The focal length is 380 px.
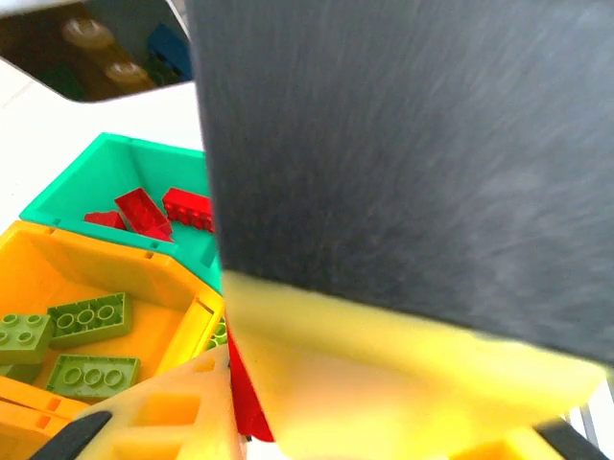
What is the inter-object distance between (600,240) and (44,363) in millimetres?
379

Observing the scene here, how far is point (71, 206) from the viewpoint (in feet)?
1.14

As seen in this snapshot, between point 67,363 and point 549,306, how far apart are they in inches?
14.04

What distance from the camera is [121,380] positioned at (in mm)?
292

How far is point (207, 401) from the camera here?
0.222 feet

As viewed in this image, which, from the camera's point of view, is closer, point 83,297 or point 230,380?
point 230,380

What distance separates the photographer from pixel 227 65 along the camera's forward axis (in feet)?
0.11

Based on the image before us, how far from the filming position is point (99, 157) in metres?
0.37

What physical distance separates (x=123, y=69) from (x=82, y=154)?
0.31 meters

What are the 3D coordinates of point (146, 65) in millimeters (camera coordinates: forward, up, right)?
(108, 47, -46)

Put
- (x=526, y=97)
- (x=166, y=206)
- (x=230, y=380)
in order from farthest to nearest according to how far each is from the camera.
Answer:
(x=166, y=206), (x=230, y=380), (x=526, y=97)

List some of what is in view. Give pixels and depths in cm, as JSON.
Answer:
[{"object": "containers", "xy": [115, 153], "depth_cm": 38.5}]

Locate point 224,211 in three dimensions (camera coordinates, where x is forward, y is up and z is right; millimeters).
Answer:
(36, 2, -8)

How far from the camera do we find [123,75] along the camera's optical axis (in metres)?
0.11

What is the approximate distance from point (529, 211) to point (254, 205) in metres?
0.02

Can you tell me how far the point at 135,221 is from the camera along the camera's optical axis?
1.238 feet

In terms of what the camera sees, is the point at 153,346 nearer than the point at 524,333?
No

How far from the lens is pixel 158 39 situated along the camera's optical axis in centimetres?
10.0
